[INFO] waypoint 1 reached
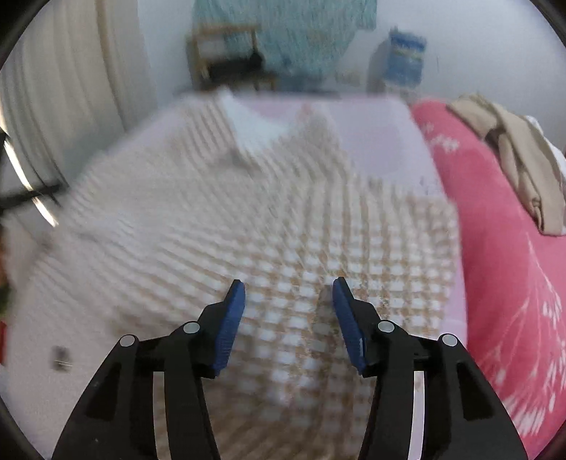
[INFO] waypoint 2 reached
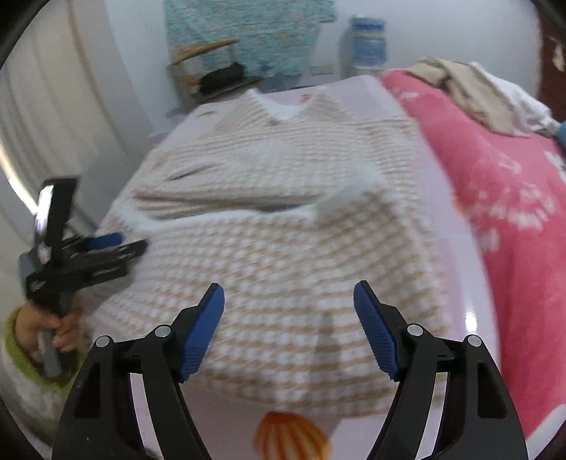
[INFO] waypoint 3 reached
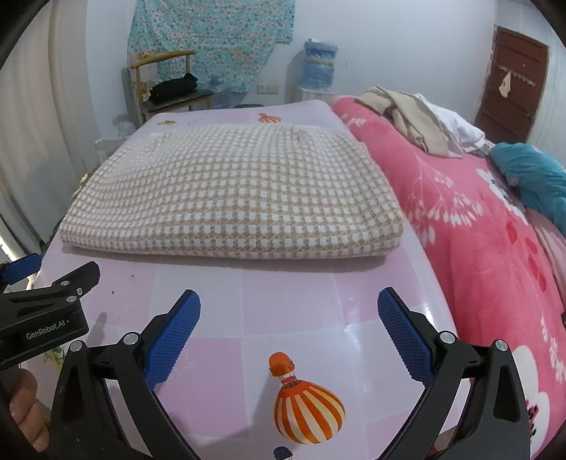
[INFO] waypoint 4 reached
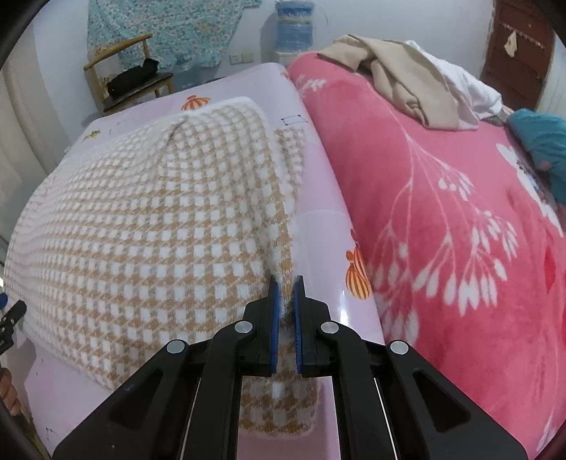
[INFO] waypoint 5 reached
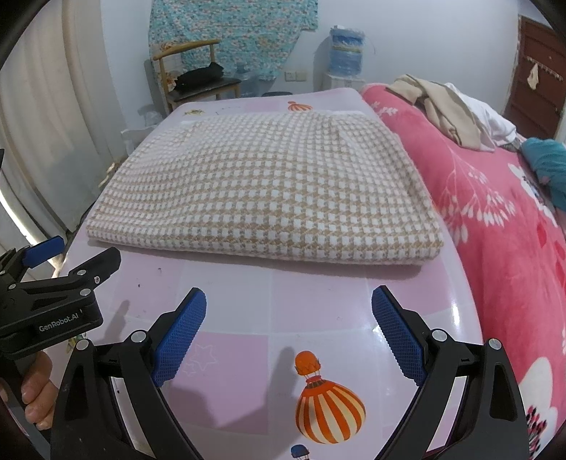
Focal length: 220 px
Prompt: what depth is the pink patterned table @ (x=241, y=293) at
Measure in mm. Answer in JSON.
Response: {"estimate_mm": 213}

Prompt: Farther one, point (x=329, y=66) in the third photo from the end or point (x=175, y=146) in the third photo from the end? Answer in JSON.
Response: {"estimate": "point (x=329, y=66) in the third photo from the end"}

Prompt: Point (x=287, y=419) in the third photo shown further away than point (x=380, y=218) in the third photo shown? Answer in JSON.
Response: {"estimate": false}

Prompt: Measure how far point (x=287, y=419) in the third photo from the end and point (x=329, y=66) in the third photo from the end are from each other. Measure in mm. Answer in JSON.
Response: {"estimate_mm": 1806}

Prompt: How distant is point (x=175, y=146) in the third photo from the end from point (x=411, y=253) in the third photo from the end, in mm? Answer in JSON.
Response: {"estimate_mm": 364}

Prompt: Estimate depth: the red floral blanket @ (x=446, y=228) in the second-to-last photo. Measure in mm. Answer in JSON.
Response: {"estimate_mm": 144}

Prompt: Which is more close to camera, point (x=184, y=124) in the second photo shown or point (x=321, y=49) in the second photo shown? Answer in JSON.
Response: {"estimate": "point (x=184, y=124) in the second photo shown"}

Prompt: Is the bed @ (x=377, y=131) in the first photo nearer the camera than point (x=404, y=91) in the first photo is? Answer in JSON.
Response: {"estimate": true}

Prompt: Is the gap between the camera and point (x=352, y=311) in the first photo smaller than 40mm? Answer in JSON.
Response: {"estimate": false}

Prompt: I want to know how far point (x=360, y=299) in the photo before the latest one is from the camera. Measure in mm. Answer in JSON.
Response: {"estimate_mm": 145}

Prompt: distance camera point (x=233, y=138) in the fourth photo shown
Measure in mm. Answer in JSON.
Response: {"estimate_mm": 169}

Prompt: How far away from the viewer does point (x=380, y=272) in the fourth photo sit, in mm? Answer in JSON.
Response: {"estimate_mm": 160}

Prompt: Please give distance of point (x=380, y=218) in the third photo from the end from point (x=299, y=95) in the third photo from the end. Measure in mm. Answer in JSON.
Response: {"estimate_mm": 1610}

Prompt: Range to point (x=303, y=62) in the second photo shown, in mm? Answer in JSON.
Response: {"estimate_mm": 1346}

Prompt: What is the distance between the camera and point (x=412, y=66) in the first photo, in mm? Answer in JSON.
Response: {"estimate_mm": 905}

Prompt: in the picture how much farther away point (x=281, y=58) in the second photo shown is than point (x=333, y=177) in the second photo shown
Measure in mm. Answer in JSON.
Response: {"estimate_mm": 1123}

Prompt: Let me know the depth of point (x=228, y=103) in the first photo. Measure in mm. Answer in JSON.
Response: {"estimate_mm": 272}

